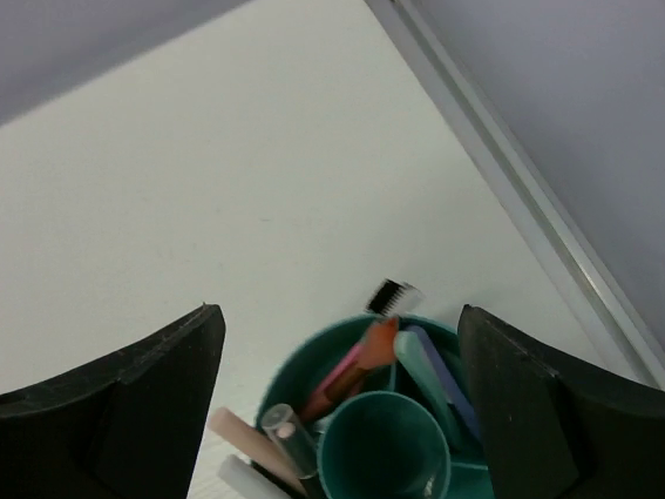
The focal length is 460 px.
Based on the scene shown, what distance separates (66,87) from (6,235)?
17.3 centimetres

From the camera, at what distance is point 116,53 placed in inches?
19.81

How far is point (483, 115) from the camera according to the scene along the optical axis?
0.416 m

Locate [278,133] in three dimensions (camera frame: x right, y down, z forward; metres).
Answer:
(-0.049, -0.106, 0.424)

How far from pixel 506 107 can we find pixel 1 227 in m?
0.488

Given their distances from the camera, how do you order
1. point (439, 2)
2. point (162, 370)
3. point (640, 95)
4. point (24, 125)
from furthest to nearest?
point (24, 125)
point (439, 2)
point (640, 95)
point (162, 370)

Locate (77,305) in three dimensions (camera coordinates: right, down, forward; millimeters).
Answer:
(-222, 49, 403)

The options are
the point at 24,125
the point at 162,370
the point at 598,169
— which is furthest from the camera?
the point at 24,125

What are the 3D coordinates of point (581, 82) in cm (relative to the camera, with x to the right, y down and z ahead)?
(17.2, -11.5, 31.4)

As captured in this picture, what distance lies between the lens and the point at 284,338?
14.24 inches

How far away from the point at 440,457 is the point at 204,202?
0.954ft

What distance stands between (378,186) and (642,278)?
214 mm

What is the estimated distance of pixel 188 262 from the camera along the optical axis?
39.8cm

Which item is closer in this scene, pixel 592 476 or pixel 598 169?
pixel 592 476

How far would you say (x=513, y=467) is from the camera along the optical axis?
103 mm

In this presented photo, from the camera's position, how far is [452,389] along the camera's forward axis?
0.263 metres

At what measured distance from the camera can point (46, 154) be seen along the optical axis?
46.4 cm

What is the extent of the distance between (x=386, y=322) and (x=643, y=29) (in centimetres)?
21.4

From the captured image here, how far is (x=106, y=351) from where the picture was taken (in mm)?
385

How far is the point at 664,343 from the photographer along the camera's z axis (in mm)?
342

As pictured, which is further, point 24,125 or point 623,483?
point 24,125

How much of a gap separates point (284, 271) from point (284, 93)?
0.175m

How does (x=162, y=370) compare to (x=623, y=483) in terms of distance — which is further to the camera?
(x=162, y=370)
